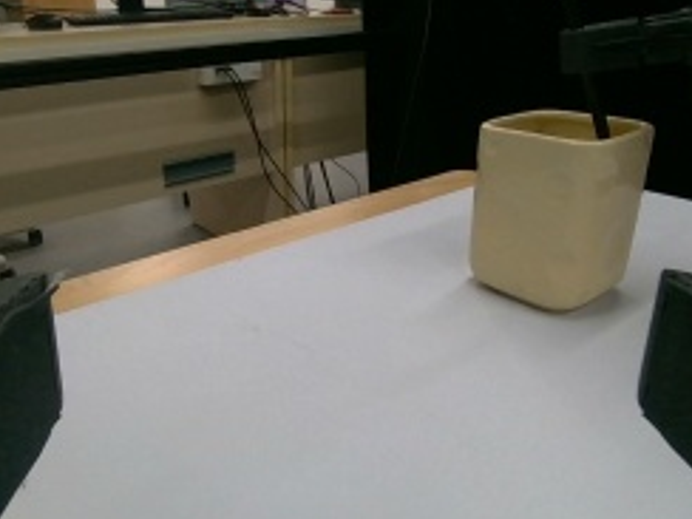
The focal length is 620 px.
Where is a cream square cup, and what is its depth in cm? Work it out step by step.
Location: (557, 191)
Endpoints: (474, 200), (635, 220)
Span in pixels = sqrt((635 - 474)^2 + (220 - 200)^2) = 162 px
Actual span ≈ 9.7 cm
Distance = focal length * actual span / span in pixels = 620 * 9.7 / 162 = 37.1 cm
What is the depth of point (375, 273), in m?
0.446
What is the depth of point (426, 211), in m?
0.565
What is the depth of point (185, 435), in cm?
28.9
